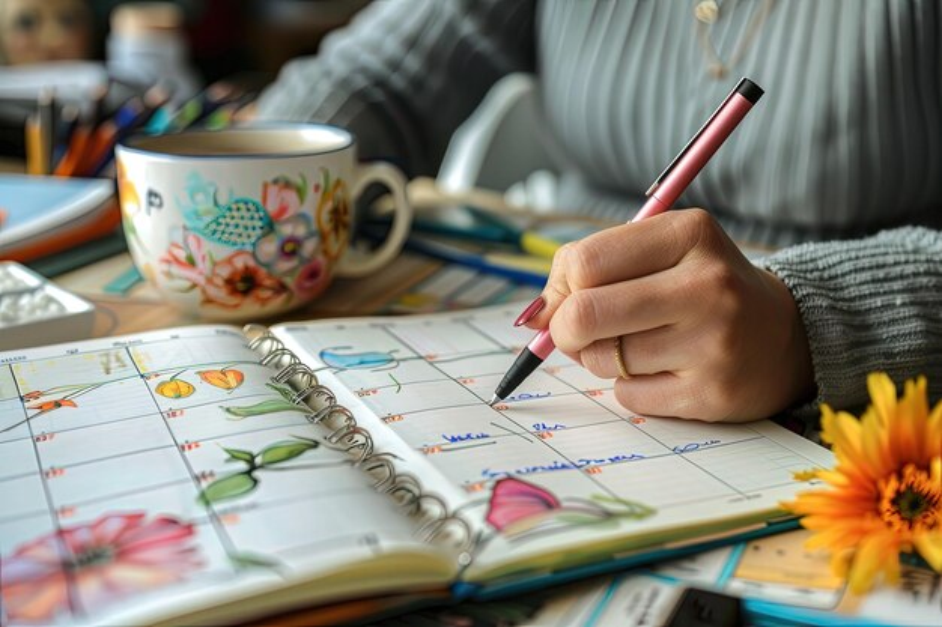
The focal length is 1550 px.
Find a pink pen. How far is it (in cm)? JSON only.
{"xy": [653, 205], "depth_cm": 55.3}
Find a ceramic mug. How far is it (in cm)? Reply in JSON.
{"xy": [249, 214], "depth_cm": 61.5}
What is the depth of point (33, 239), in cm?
70.8
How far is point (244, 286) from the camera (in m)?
0.628
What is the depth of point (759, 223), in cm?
80.5
